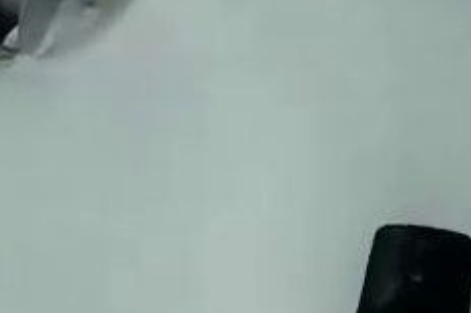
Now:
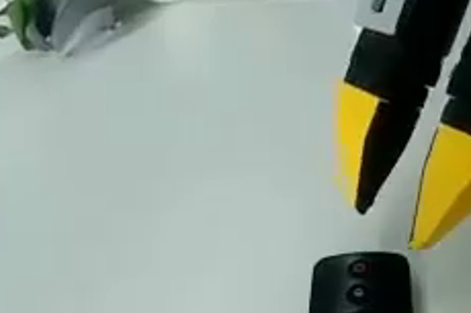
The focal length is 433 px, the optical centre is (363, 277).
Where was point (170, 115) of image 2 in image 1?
[321, 110]
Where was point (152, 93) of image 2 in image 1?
[251, 78]
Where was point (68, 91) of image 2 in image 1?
[87, 101]
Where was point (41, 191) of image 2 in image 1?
[176, 277]
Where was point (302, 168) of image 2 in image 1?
out of view
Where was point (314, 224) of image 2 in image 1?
out of view
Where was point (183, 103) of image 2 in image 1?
[322, 88]
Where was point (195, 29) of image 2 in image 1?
out of view
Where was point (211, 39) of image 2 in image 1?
out of view
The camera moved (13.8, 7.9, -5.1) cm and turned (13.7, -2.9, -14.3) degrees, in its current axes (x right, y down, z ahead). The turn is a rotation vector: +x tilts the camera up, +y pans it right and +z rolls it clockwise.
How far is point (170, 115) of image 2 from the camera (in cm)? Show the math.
Same point in image 1: (321, 110)
Lens distortion: too large to triangulate
Depth by eye ≈ 26.5 cm
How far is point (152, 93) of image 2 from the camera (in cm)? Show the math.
Same point in image 1: (251, 78)
Lens distortion: too large to triangulate
Depth by eye ≈ 29.0 cm
